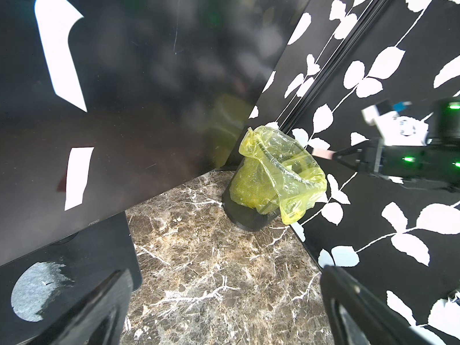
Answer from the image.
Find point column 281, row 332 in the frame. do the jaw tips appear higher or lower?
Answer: higher
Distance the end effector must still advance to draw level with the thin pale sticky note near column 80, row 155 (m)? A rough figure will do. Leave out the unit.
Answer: 0.12
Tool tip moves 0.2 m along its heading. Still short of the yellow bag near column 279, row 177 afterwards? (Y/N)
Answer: Y
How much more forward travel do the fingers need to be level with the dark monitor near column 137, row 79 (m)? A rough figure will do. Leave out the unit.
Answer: 0.14
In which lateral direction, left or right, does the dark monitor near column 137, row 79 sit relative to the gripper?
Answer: left
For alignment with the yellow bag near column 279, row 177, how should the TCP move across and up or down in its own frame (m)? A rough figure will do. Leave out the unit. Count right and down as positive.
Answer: [0.15, 0.16]
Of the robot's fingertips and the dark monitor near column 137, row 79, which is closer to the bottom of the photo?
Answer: the robot's fingertips
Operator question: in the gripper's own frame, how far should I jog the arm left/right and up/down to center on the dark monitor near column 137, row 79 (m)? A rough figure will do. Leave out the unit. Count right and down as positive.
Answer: [-0.08, -0.07]
